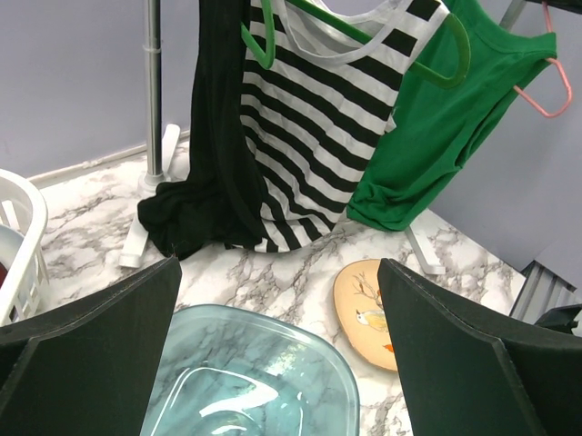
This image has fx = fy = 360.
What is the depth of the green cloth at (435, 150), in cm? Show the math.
Real size ≈ 37.8 cm
Edges: (394, 230), (500, 27)
Size in pixels = sqrt((500 - 394)^2 + (230 - 27)^2) = 229 px
Distance = focal length * real size / size in pixels = 360 * 37.8 / 229 = 59.4 cm
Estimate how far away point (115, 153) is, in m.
0.70
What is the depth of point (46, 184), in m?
0.60
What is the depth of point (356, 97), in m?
0.46
